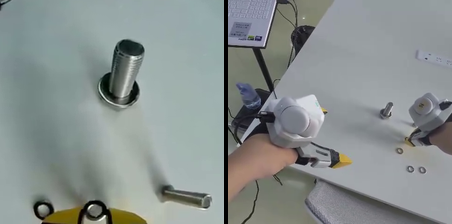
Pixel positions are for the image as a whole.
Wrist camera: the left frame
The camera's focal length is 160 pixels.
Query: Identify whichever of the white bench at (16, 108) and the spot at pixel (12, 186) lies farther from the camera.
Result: the white bench at (16, 108)
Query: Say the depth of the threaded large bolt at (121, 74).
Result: 10.7cm
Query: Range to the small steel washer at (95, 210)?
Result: 11.0cm
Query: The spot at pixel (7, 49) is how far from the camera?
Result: 17.4cm
